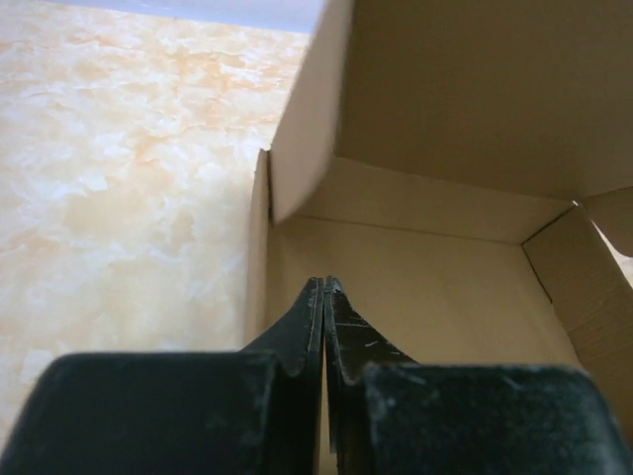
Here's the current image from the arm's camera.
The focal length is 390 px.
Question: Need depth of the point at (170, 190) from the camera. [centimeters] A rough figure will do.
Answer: ~29 centimeters

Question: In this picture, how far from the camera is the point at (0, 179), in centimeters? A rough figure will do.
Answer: ~25 centimeters

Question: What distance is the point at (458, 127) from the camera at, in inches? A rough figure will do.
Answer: ~8 inches

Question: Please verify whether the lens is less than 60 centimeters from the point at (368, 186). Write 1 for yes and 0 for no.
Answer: 1

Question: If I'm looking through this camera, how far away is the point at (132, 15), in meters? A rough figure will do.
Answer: ~0.42 meters

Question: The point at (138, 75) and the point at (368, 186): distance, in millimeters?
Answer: ~256 millimeters

